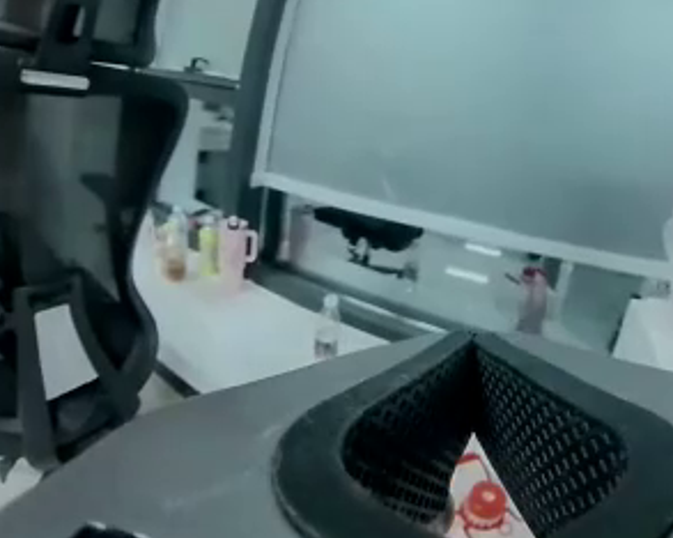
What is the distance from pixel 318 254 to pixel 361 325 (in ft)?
1.263

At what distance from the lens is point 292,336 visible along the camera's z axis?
3.757 ft

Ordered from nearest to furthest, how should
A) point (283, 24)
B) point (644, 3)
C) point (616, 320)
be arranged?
point (644, 3)
point (616, 320)
point (283, 24)

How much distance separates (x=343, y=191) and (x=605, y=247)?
0.833m

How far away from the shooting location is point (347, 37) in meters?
0.977

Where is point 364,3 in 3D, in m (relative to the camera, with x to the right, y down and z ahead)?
(0.030, -0.824, 0.908)

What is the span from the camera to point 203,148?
5.341 feet

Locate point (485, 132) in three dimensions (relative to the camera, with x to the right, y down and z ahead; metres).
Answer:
(0.396, -0.367, 0.836)

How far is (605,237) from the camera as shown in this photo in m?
0.755

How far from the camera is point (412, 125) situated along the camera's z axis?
949mm

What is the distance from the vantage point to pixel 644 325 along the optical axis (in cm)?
38.6

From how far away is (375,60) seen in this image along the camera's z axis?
948 mm

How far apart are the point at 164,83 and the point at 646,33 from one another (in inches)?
43.30

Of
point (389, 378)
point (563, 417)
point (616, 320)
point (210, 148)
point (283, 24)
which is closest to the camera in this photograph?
point (563, 417)

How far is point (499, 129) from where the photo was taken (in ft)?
2.666

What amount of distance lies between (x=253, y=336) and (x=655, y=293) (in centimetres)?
120.5

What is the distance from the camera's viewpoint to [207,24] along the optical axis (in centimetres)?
131.2

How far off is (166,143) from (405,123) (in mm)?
645

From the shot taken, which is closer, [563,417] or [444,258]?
[563,417]

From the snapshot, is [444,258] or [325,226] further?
[325,226]

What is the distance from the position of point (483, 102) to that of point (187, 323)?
1152mm

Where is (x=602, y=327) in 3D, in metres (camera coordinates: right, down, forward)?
(0.793, 0.237, 0.899)

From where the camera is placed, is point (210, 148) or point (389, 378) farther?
point (210, 148)
